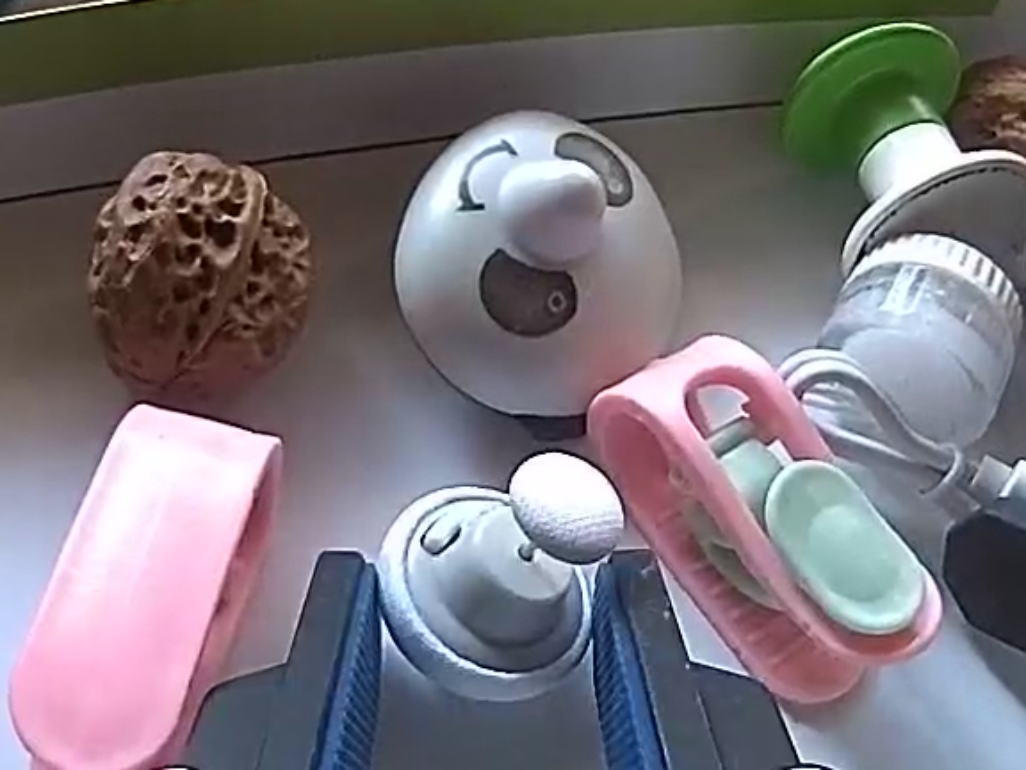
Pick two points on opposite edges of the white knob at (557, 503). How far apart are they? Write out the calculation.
Physical size ≈ 1.2 cm
Endpoints: (511, 480), (621, 535)
Apparent size = √((621 − 511)² + (535 − 480)²) = 123 px
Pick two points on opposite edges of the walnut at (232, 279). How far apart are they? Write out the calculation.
Physical size ≈ 2.7 cm
Endpoints: (92, 256), (308, 292)
Apparent size = √((308 − 92)² + (292 − 256)²) = 219 px
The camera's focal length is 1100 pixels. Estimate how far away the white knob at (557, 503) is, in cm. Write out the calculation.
Distance = focal length × physical size ÷ apparent size = 1100 × 1.2 ÷ 123 = 10.7 cm
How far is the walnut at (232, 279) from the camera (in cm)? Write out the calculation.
Distance = focal length × physical size ÷ apparent size = 1100 × 2.7 ÷ 219 = 13.6 cm
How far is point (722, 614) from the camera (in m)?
0.131
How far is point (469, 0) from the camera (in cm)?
15.4
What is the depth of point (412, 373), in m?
0.150
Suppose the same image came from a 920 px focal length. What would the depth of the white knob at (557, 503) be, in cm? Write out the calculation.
Distance = focal length × physical size ÷ apparent size = 920 × 1.2 ÷ 123 = 9.0 cm
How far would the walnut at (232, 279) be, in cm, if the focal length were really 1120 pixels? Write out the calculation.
Distance = focal length × physical size ÷ apparent size = 1120 × 2.7 ÷ 219 = 13.8 cm
